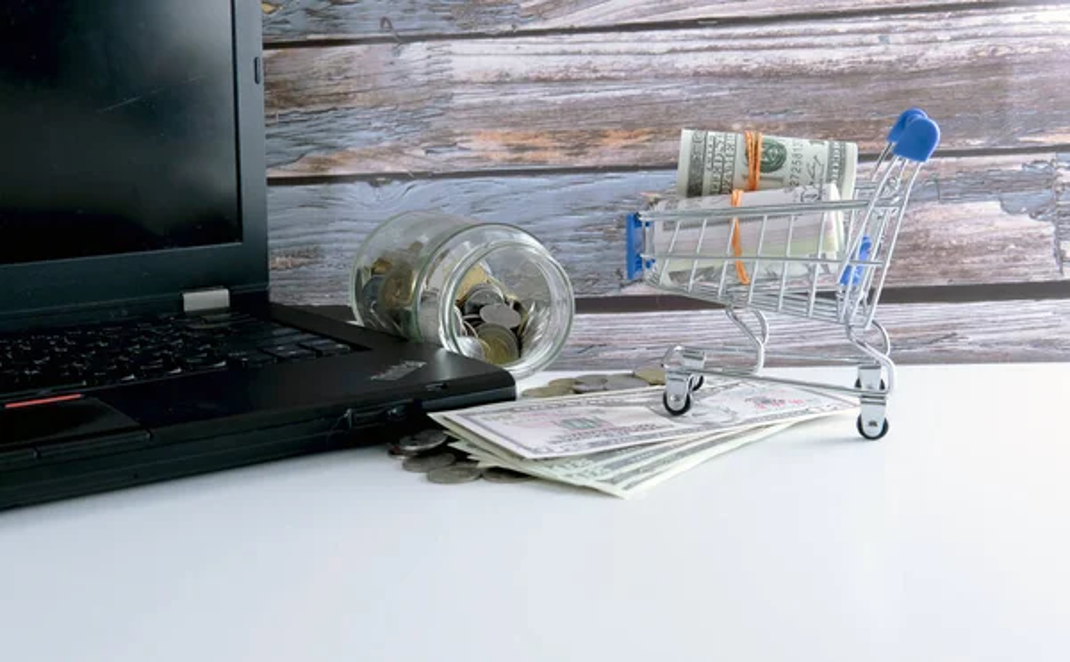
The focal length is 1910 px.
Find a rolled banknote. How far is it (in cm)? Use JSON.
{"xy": [749, 236], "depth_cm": 64.6}
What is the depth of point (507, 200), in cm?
84.8
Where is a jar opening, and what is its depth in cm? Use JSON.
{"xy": [507, 307], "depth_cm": 73.9}
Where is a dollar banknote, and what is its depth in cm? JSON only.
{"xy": [630, 418], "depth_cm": 65.8}
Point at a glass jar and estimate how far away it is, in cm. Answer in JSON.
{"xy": [464, 289], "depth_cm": 74.7}
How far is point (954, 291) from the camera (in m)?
0.85
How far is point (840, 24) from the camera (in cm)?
82.6
